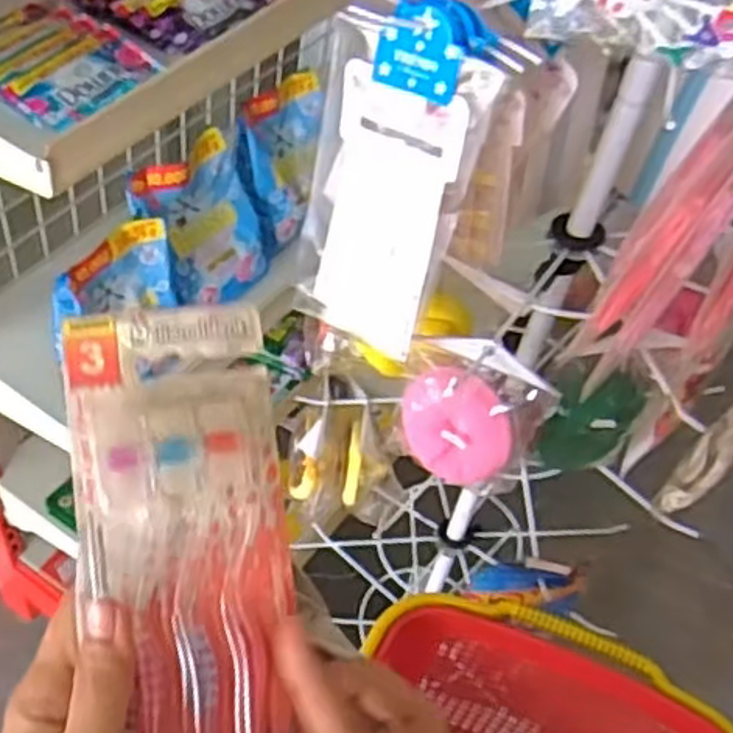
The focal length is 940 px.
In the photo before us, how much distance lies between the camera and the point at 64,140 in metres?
0.686

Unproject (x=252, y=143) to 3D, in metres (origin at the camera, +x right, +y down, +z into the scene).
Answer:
(-0.132, -0.251, 1.090)

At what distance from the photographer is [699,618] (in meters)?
1.627

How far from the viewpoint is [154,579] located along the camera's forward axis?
31.4cm

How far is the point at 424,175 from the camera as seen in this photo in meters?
0.575

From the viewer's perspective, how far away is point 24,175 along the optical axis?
0.690 m

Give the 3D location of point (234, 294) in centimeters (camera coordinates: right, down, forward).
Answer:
(-15.6, -8.2, 109.3)

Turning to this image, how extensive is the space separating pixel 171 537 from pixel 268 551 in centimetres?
3.5

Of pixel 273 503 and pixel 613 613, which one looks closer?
pixel 273 503

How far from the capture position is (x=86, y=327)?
33.0 centimetres

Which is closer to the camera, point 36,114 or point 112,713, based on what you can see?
point 112,713

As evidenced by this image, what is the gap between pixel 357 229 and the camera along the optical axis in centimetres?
64.0

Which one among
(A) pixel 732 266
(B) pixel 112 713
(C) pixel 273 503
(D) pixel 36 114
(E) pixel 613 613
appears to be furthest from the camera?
(E) pixel 613 613

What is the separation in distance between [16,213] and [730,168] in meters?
0.782

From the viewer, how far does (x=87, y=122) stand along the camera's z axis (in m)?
0.705

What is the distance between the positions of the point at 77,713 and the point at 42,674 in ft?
0.093

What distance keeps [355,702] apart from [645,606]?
1.420 m

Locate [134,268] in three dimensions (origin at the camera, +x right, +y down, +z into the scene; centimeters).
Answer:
(-23.1, -9.7, 92.2)

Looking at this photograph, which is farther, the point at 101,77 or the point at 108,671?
the point at 101,77

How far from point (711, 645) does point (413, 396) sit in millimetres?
1109

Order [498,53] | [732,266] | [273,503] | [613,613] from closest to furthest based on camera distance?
[273,503], [498,53], [732,266], [613,613]

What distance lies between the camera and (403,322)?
656 millimetres

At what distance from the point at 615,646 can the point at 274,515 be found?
49.1cm
